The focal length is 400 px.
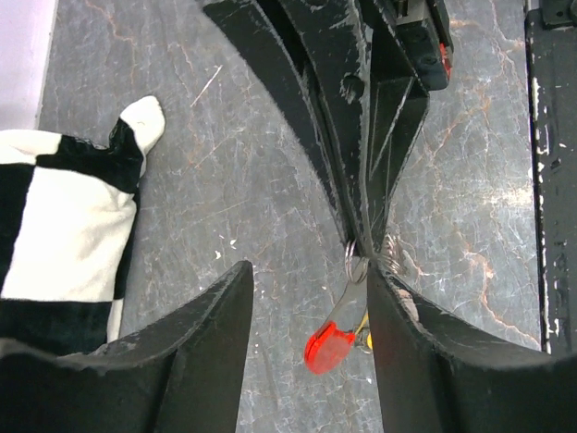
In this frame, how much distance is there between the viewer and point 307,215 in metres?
0.46

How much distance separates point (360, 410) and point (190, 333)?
0.38 metres

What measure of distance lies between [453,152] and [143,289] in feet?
1.36

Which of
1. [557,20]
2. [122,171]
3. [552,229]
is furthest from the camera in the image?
[122,171]

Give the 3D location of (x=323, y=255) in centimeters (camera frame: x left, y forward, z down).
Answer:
(-4.0, 44.7, 4.4)

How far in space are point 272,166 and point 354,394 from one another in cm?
27.4

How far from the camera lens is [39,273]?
1.409 feet

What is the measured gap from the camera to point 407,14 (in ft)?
0.47

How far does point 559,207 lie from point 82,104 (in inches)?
25.87

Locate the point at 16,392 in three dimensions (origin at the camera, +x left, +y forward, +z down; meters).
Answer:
(0.024, 0.037, 0.016)

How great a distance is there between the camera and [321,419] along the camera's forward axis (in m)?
0.42

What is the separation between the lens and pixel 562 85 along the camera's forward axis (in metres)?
0.38

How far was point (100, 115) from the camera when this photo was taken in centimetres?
61.5

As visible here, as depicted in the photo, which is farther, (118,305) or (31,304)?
(118,305)

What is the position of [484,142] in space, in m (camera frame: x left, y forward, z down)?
(-0.204, 0.403, -0.076)

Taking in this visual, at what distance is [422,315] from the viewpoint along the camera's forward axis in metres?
0.09

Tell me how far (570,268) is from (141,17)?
0.66 meters

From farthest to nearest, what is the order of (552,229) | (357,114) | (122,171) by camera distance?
1. (122,171)
2. (552,229)
3. (357,114)

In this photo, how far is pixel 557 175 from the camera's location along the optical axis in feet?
1.22

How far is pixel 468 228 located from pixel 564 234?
8.6 cm

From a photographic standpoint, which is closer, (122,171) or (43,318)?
(43,318)

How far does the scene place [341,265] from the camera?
438 mm

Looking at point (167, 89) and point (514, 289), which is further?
point (167, 89)
